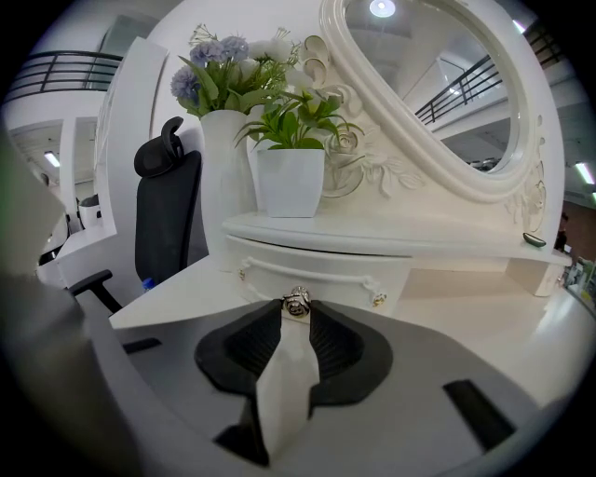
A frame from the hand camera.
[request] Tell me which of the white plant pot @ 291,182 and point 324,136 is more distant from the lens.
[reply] point 324,136
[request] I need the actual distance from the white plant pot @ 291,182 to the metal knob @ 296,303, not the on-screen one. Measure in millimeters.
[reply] 106 mm
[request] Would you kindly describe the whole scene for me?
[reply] A gripper with black fingers is in front of a white dressing table with a drawer and an ornate mirror. Purple and white flowers and a leafy green plant stand on the left side of it. A black office chair and dark railings can be seen in the bright room behind.
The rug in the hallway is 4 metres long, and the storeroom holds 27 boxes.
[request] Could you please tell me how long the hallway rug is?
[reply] 4 metres
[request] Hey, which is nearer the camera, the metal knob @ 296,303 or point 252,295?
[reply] the metal knob @ 296,303
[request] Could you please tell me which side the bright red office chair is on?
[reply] The office chair is on the left, but it's black.
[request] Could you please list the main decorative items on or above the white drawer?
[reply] Flowers in a vase, a potted plant, a mirror
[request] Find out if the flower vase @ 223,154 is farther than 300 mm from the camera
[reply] nope
